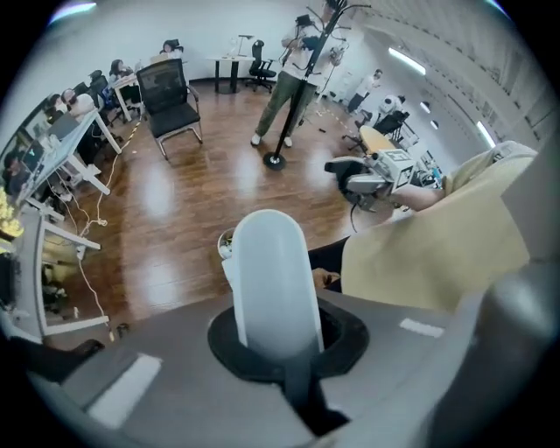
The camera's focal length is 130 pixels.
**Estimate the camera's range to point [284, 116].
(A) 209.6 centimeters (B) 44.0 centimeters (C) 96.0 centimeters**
A

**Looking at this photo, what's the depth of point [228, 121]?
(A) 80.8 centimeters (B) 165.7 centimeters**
B

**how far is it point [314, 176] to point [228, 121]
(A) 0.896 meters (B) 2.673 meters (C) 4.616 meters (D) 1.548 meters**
D

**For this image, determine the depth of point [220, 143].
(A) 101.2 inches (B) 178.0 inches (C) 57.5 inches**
C

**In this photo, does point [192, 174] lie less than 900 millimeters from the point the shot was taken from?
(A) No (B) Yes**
A

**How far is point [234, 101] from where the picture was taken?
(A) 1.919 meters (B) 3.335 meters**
A

